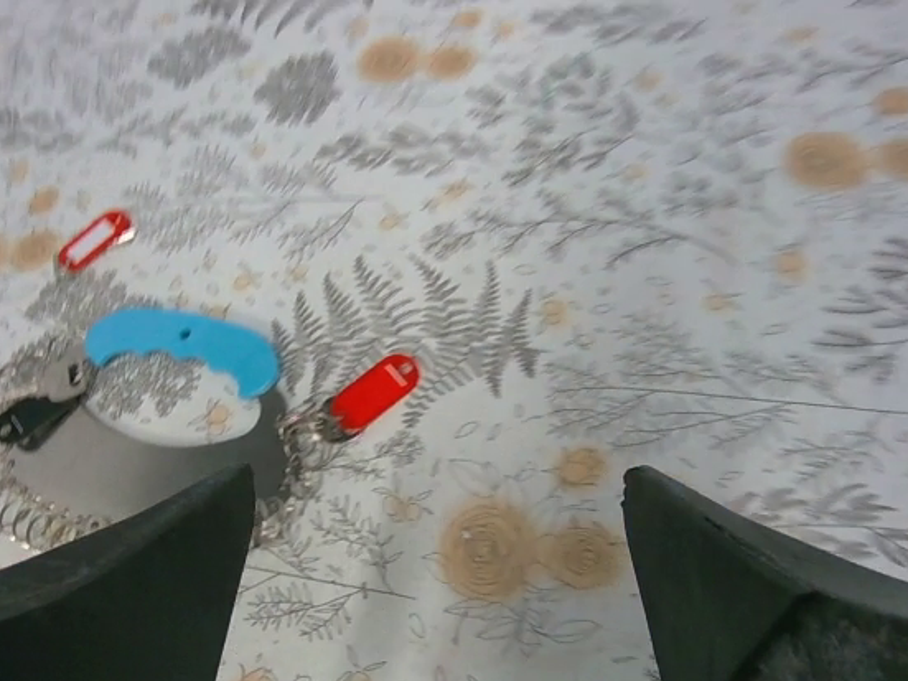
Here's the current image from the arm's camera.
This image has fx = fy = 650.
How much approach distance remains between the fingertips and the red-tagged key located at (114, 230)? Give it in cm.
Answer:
24.5 cm
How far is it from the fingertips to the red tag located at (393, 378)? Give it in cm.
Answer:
17.1 cm
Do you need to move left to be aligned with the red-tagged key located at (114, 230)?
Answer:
yes
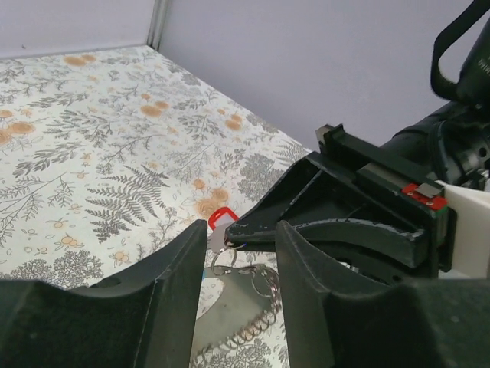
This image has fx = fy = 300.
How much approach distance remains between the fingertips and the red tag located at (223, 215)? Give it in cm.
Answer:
5.9 cm
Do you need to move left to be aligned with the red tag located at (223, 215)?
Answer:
yes
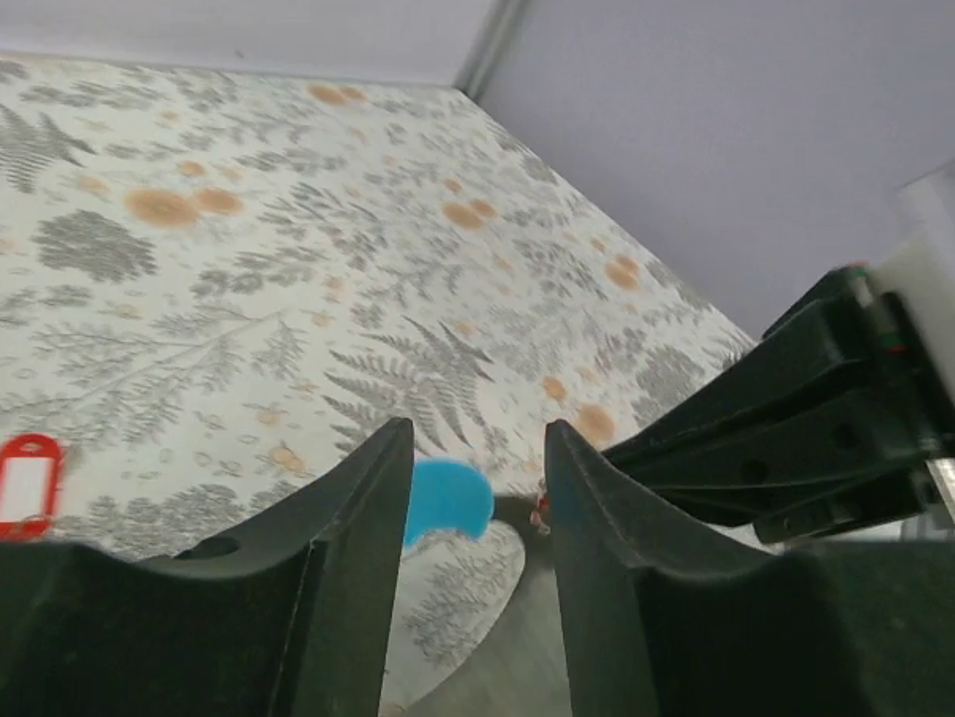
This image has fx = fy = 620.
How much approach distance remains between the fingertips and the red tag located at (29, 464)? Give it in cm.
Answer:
4.2 cm
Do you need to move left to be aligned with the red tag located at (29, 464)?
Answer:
yes
